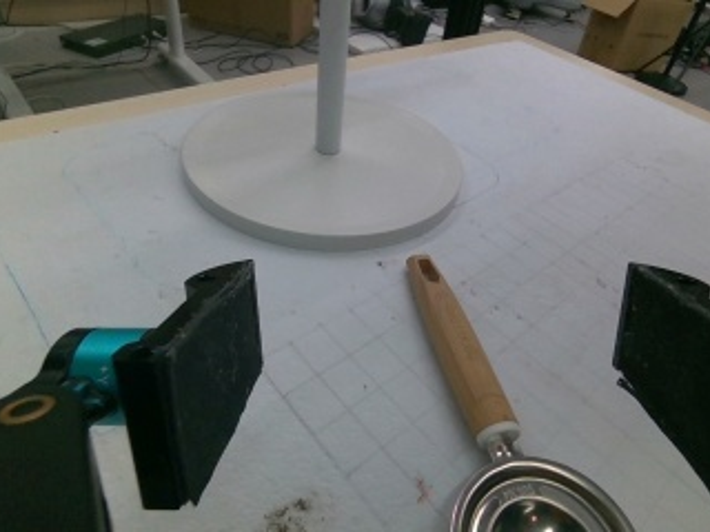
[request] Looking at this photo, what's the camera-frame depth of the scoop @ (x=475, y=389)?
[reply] approximately 215 millimetres
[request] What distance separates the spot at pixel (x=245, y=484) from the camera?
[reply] approximately 197 millimetres
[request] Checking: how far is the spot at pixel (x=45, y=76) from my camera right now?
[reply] approximately 1763 millimetres
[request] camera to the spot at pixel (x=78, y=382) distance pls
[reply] approximately 74 millimetres
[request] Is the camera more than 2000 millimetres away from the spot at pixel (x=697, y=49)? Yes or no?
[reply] yes
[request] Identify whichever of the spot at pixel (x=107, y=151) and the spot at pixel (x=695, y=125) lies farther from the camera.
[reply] the spot at pixel (x=695, y=125)
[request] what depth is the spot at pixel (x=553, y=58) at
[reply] approximately 628 millimetres
